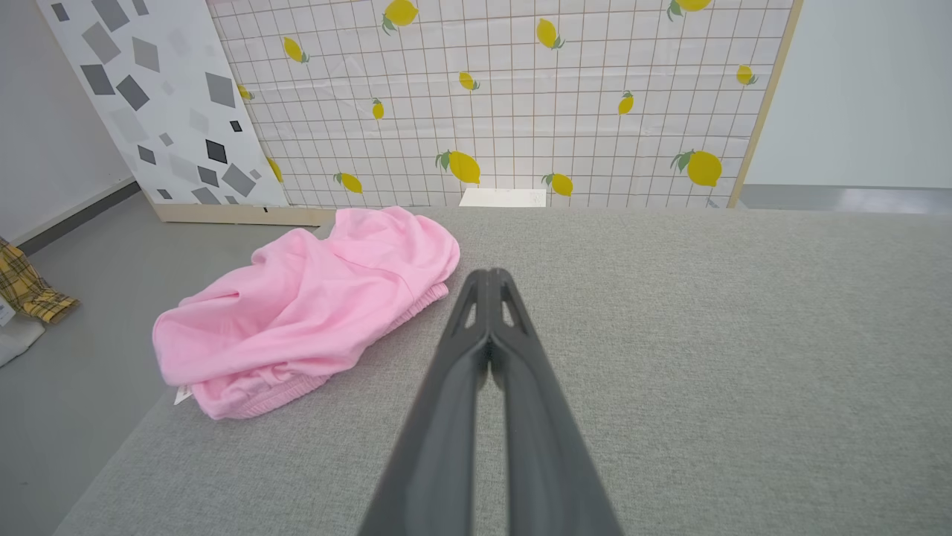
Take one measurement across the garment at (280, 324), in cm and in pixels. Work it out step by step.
Physical size ~ 23.8 cm
Edges: (191, 385), (433, 221)
Size in the image = sqrt((433 - 191)**2 + (385 - 221)**2) = 292 px
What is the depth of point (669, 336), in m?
0.264
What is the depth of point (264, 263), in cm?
27.7
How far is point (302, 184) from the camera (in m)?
1.057
